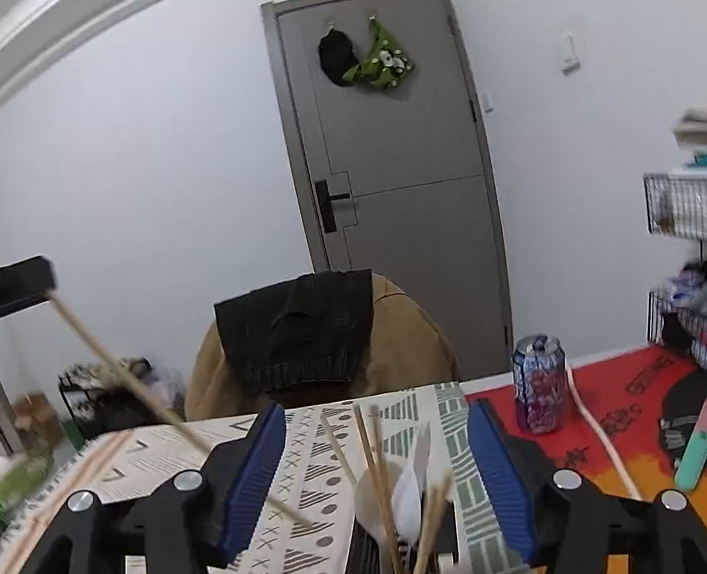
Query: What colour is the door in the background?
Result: The door is grey.
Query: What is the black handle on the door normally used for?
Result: It is used to open and close the door.
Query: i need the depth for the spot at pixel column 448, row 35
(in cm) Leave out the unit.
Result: 151.3
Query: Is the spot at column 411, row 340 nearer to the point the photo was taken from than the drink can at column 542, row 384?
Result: No
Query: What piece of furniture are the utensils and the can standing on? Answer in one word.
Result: Table
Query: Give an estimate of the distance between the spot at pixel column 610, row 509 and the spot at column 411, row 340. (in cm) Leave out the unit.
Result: 61.1
